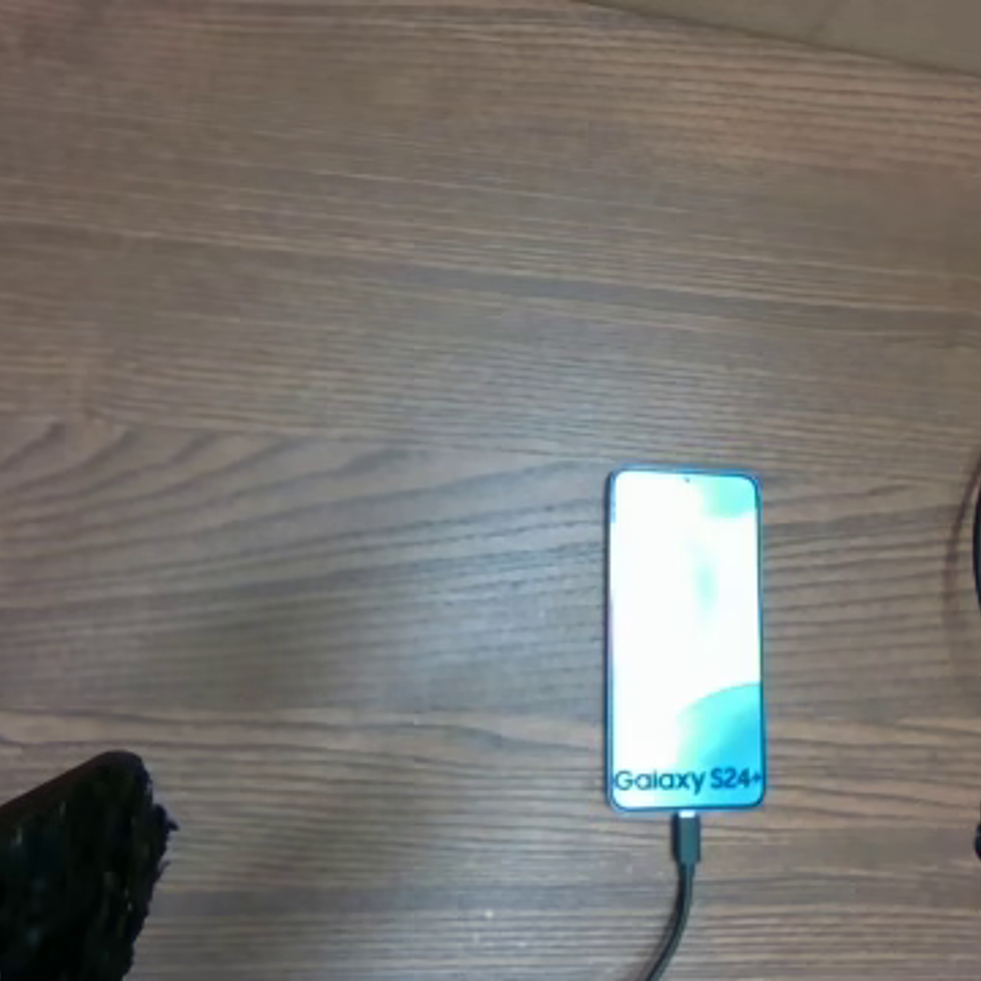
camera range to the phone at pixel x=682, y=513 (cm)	42.5
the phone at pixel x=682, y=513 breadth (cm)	7.4
